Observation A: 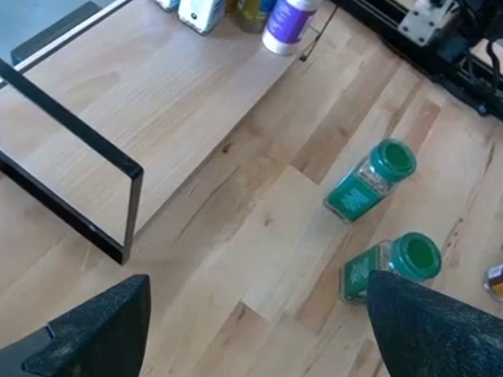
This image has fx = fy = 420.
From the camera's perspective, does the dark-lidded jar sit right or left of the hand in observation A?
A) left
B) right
B
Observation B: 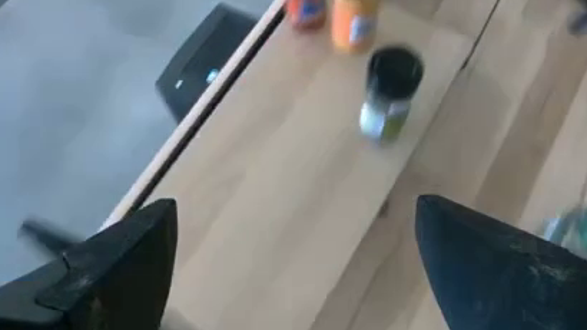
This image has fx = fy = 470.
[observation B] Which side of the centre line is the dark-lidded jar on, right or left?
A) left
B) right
B
